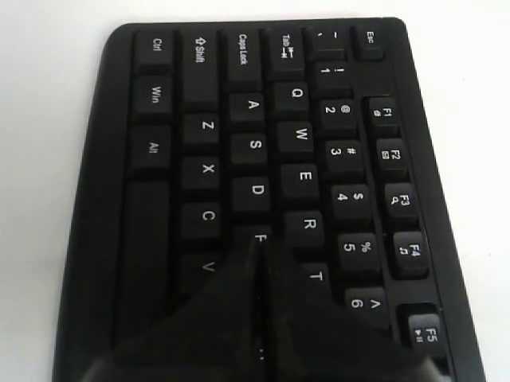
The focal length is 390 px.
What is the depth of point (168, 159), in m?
0.15
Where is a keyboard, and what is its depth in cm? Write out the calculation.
Location: (171, 95)
Edge pixels: (76, 200), (443, 200)
Size in the image = 443 - 76 = 367 px
Actual size ≈ 14.2 cm
Depth = focal length × actual size / size in the image = 390 × 14.2 / 367 = 15.1 cm
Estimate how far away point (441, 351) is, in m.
0.13
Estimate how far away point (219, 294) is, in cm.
8.0
